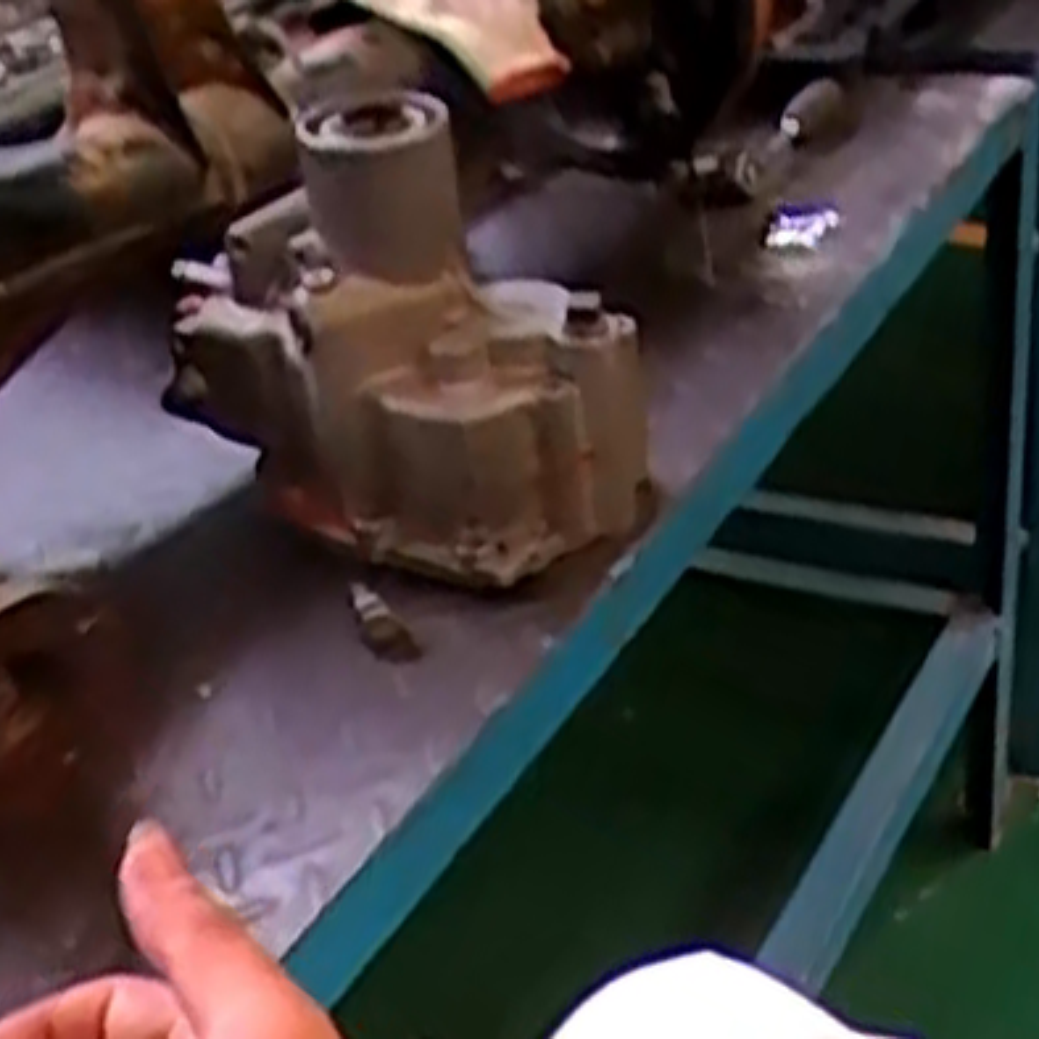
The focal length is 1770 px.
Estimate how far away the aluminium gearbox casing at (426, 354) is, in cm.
78.0
